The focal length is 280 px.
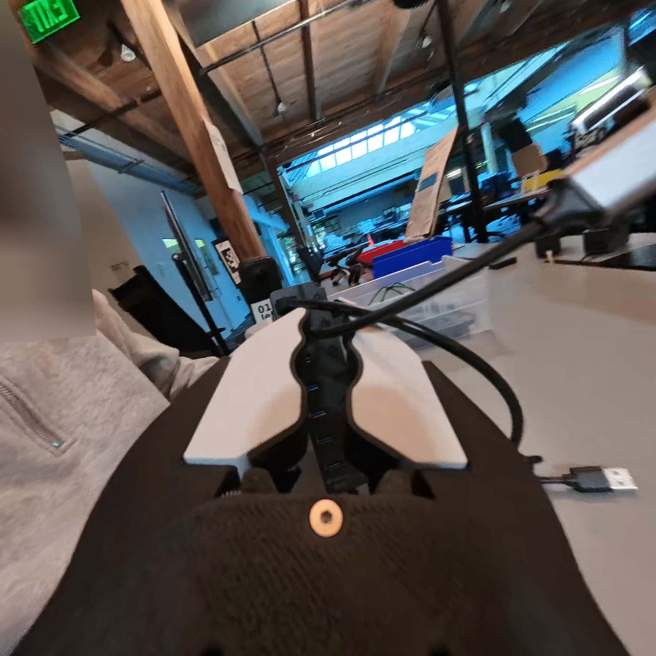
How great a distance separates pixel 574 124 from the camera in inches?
65.39

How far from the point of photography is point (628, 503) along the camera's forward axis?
174mm

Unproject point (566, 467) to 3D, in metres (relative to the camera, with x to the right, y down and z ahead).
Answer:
(0.179, 0.105, 0.207)

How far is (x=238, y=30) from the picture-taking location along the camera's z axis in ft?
10.223

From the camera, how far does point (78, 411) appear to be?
0.264m

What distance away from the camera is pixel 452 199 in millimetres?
4308

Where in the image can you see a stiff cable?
[461, 270]

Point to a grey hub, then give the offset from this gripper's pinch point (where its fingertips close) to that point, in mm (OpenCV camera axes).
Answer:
[610, 177], offset (72, -31, -76)

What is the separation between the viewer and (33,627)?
0.041 m

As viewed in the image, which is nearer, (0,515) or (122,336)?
(0,515)

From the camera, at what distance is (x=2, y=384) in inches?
8.80

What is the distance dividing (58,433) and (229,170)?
206.6cm

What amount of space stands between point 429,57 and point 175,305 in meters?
6.663

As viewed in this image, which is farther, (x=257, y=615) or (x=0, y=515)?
(x=0, y=515)

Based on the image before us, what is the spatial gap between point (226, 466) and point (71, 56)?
4505 mm

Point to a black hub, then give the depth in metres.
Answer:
(325, 401), 0.194 metres

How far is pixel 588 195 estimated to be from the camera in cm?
7.4

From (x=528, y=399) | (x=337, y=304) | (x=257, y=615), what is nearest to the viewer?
(x=257, y=615)

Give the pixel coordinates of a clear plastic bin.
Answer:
(426, 309)

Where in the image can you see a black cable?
[490, 376]

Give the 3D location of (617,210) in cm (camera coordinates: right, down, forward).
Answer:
(7.6, -3.1, 7.2)

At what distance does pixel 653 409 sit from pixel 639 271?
354 millimetres

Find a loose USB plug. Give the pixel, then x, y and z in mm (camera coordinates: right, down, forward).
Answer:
[603,479], at (184, 101, 183)
